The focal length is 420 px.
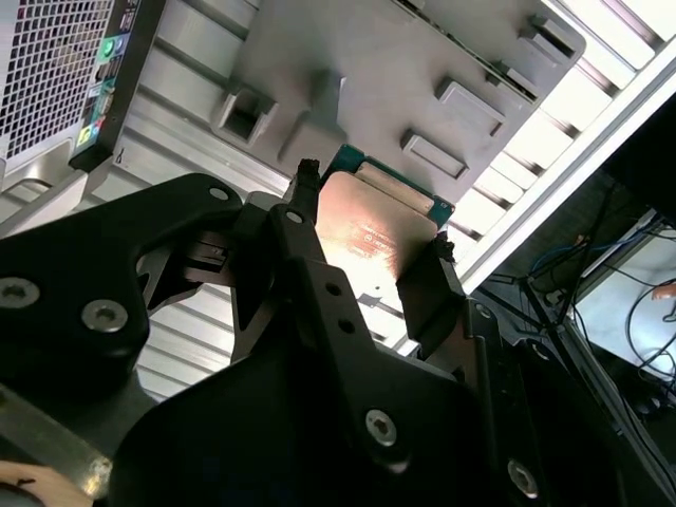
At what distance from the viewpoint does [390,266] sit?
15.1 cm

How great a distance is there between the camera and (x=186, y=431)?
0.057 metres

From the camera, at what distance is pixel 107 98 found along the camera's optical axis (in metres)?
0.307

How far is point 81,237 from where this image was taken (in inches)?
2.92

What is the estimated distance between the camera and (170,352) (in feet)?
1.632

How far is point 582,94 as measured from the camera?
32.9cm

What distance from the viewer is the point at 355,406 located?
63 mm

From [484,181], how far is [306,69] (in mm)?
180

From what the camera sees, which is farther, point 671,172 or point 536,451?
point 671,172

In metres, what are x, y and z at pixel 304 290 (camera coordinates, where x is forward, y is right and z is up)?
(0.082, -0.006, -0.008)

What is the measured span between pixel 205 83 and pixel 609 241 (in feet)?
4.449

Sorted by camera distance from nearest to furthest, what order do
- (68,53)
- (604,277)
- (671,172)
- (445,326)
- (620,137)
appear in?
(445,326), (68,53), (620,137), (671,172), (604,277)

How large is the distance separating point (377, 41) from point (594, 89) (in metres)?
0.176

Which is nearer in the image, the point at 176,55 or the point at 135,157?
the point at 176,55

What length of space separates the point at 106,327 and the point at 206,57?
310 mm

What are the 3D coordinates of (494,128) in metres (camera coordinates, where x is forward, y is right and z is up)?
(0.330, 0.125, 0.097)

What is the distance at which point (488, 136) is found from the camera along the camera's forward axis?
1.117 feet

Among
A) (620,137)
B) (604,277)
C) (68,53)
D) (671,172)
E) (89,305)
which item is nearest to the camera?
(89,305)

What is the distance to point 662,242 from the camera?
3.951ft

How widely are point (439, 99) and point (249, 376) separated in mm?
297

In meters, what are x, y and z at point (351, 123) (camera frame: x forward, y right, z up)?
(0.339, 0.012, 0.104)

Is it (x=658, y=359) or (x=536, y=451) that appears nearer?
(x=536, y=451)

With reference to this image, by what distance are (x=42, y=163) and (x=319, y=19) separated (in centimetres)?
21.2
